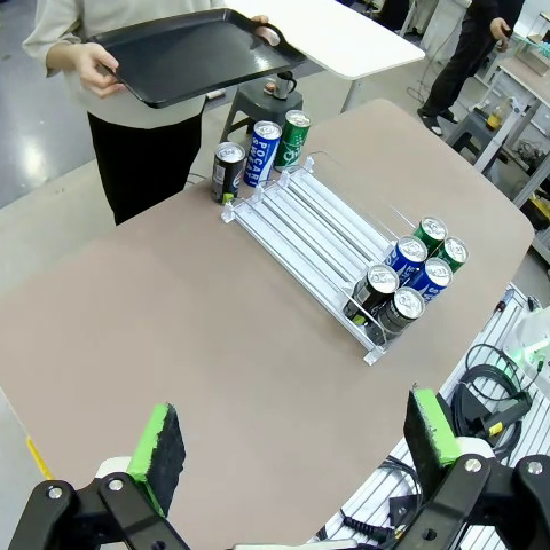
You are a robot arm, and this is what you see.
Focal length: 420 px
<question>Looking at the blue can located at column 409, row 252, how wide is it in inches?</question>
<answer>Around 2.5 in, I'd say.</answer>
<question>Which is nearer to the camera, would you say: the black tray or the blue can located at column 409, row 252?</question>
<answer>It's the blue can.</answer>
